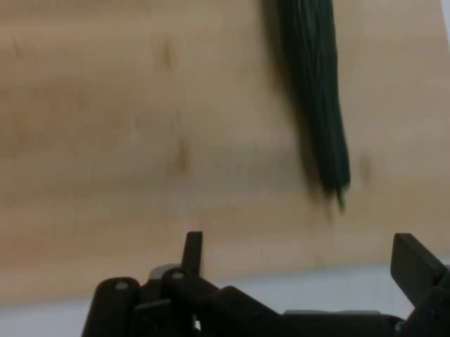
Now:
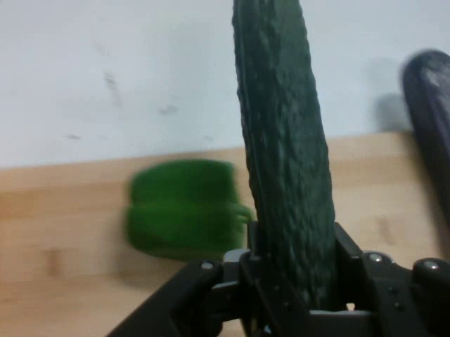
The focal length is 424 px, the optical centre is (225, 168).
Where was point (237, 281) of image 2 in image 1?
moved
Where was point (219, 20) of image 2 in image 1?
out of view
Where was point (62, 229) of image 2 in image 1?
out of view
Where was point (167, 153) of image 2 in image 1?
out of view
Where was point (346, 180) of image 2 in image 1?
out of view
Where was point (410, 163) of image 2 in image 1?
out of view
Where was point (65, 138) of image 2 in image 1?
out of view
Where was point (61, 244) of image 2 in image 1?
out of view
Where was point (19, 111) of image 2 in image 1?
out of view
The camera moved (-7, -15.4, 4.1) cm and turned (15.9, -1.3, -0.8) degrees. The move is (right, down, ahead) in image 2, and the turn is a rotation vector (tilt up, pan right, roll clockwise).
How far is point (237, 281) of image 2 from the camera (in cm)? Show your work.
In image 1: it moved, so can't triangulate
Estimated depth ≈ 13.3 cm
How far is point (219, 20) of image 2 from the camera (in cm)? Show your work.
In image 1: out of view, so can't triangulate
Estimated depth ≈ 41.8 cm
